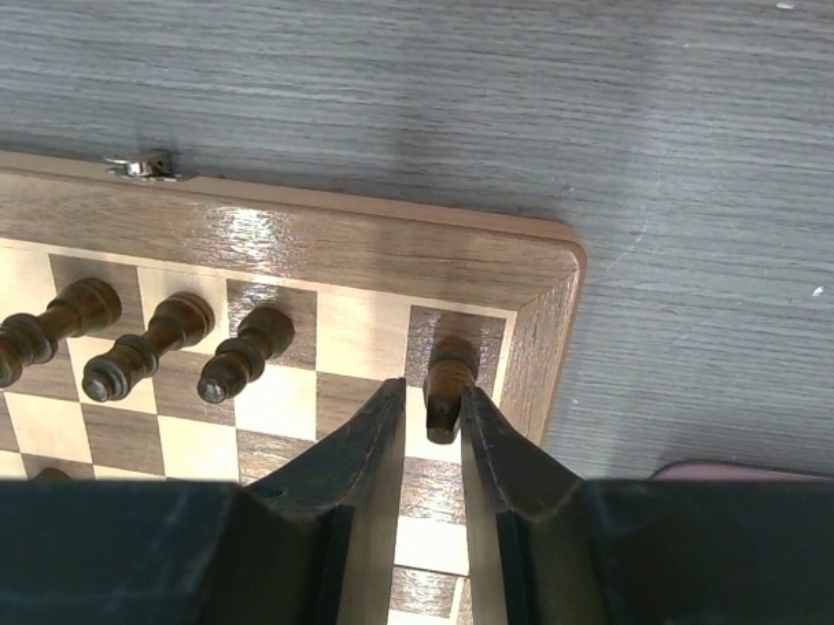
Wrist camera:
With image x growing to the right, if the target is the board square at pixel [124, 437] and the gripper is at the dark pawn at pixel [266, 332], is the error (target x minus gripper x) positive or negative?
Negative
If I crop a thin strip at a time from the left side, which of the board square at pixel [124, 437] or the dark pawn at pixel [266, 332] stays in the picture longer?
The dark pawn
